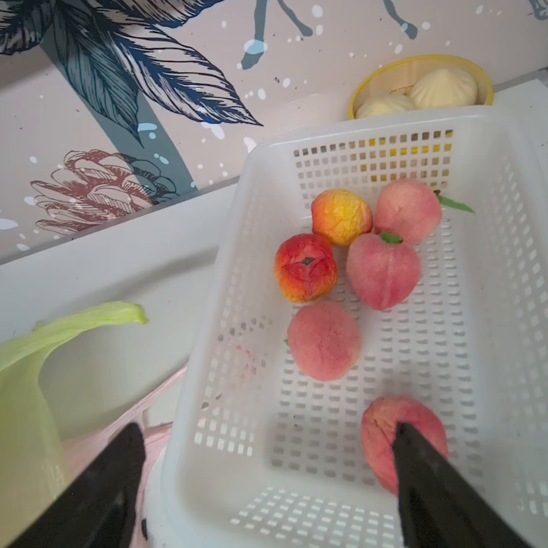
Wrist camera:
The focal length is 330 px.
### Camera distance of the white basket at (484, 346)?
29.3 centimeters

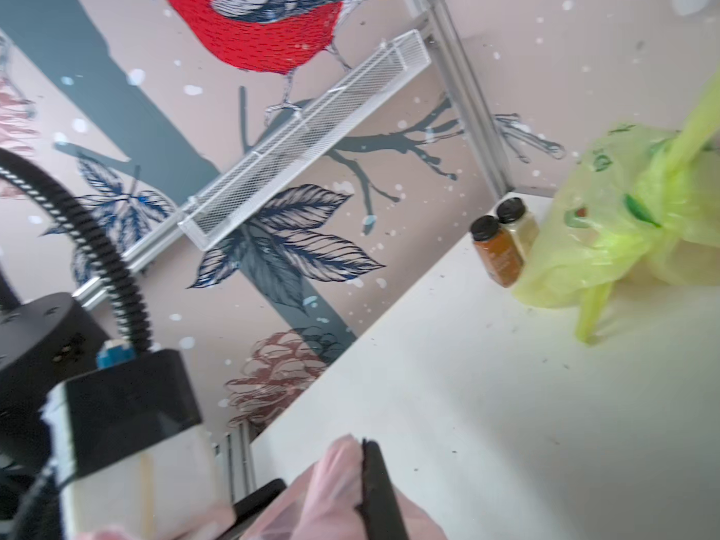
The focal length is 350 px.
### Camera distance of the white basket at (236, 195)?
55.1 centimeters

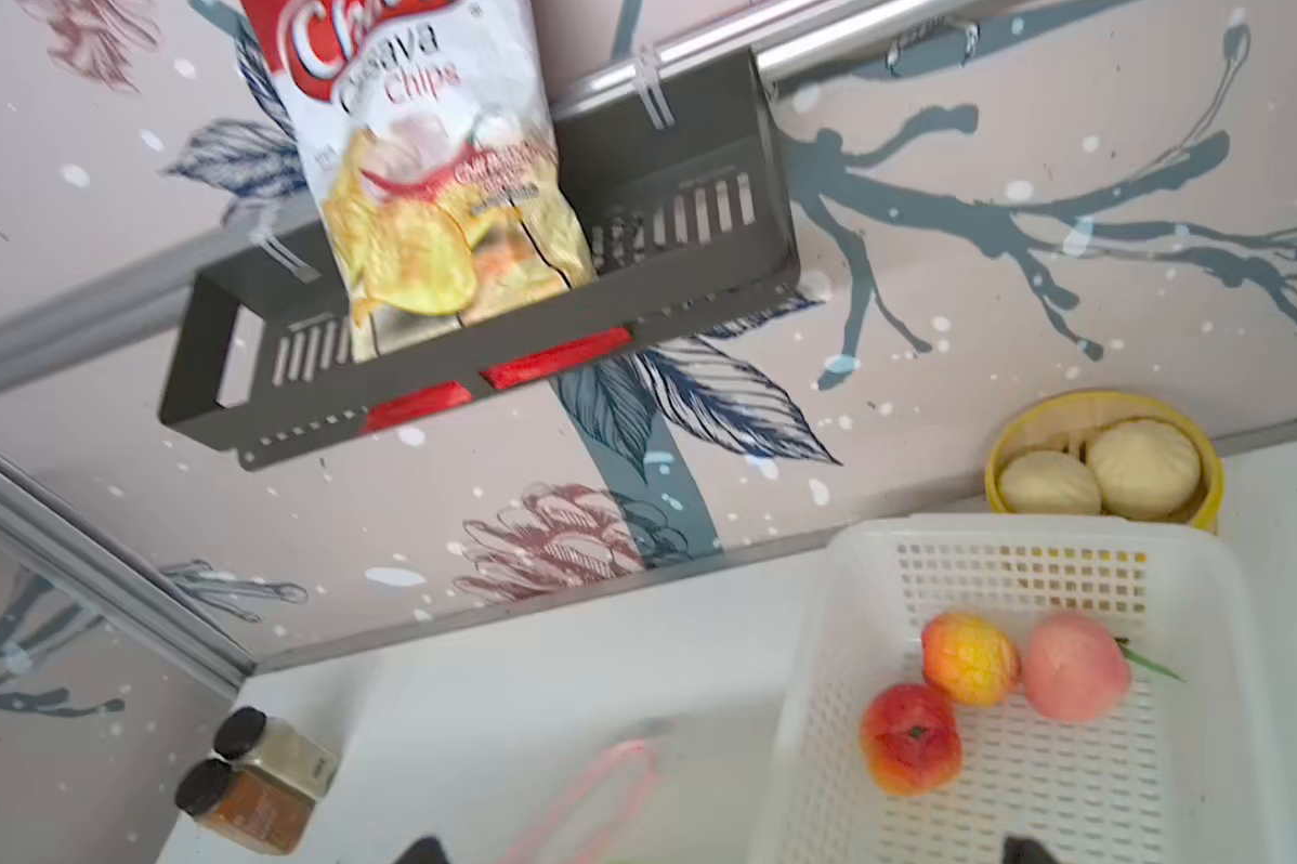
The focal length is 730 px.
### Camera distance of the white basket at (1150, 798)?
46.0 centimeters

